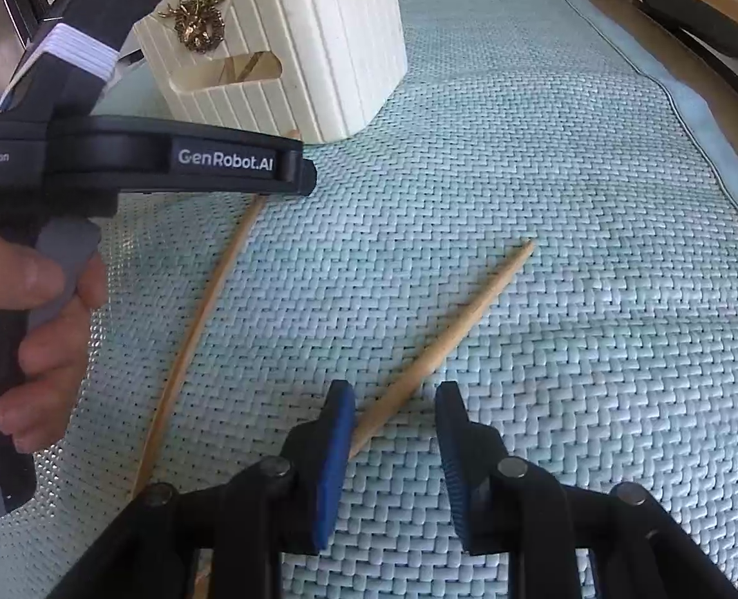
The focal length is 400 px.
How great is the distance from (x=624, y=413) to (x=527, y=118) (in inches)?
7.37

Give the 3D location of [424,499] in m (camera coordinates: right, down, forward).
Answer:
(0.016, 0.063, 0.113)

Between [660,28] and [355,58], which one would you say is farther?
[660,28]

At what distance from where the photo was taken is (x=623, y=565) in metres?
0.046

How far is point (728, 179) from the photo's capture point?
15.7 cm

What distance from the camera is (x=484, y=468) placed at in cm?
7.8

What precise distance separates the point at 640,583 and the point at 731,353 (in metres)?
0.126

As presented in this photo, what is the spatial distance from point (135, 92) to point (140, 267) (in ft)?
1.354

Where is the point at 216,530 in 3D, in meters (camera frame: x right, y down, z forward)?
(-0.028, 0.041, 0.058)

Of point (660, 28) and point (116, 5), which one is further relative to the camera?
point (660, 28)

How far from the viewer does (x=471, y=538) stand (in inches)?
2.53

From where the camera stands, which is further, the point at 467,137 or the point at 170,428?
the point at 467,137

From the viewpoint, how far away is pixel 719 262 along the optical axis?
0.131 m

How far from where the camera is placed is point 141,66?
533mm

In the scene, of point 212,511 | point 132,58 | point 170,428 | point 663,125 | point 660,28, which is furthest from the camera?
point 132,58

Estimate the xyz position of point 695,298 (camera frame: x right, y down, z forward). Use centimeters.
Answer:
(13.8, 0.1, 12.7)

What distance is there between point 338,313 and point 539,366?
0.080m

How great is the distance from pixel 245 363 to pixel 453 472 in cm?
10.0

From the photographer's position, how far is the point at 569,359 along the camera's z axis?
0.128 meters

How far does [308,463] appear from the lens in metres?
0.082

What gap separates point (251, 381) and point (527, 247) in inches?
4.97

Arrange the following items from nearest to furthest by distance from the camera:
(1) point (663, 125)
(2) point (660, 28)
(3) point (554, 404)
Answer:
(3) point (554, 404), (1) point (663, 125), (2) point (660, 28)

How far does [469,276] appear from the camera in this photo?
15.7 cm
